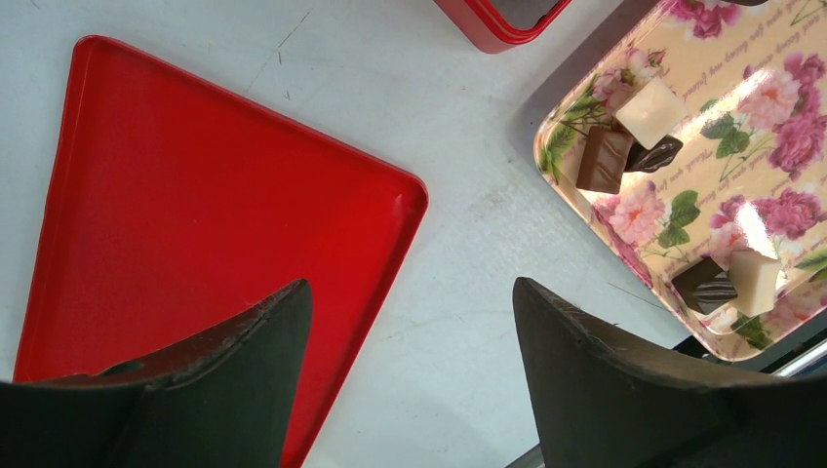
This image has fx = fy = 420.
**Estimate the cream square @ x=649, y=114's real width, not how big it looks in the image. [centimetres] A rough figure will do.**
3

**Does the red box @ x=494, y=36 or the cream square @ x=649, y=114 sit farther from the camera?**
cream square

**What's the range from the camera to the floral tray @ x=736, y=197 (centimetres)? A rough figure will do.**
25

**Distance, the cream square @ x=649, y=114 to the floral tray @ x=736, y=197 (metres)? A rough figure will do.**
0.09

